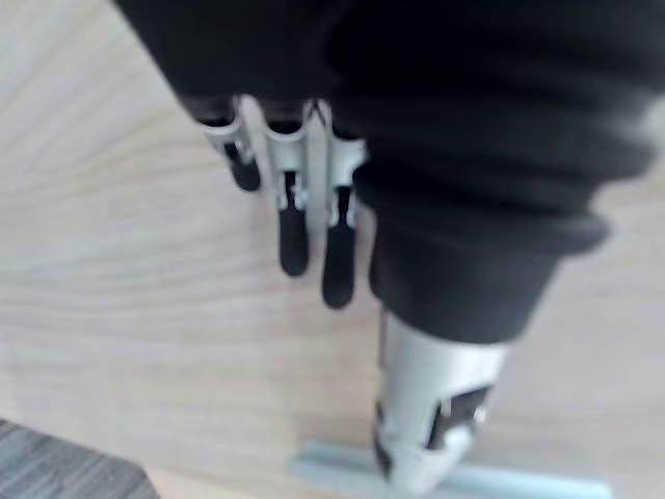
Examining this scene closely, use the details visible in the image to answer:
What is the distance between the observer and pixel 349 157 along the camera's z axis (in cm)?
12.5

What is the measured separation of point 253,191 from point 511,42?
16.0cm

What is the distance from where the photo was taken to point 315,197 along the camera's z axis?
0.512 feet

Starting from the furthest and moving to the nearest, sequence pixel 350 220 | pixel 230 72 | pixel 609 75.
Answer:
pixel 350 220, pixel 230 72, pixel 609 75

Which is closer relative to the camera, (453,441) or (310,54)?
(310,54)

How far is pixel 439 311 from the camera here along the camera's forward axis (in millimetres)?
57

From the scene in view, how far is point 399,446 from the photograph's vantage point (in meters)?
0.08

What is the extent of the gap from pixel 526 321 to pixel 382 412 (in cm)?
4.3

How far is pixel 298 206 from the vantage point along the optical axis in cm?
15.6

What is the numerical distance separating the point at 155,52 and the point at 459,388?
87mm

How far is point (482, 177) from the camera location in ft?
0.15

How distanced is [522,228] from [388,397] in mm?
53

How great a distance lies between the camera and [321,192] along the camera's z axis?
15.3 centimetres

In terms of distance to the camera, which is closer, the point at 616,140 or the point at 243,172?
the point at 616,140

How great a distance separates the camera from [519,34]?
0.04m

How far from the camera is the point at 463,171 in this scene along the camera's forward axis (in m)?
0.05

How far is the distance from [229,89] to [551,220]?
6.3 cm

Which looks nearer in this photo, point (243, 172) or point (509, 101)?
point (509, 101)

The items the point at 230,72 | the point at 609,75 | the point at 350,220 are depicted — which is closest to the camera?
the point at 609,75

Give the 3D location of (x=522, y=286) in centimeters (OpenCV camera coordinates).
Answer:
(3.0, 0.5, 5.2)

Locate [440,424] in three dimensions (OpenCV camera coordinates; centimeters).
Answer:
(2.3, 3.9, 7.3)

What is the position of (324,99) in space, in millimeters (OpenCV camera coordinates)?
(-3, -33, 67)

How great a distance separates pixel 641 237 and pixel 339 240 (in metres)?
0.13
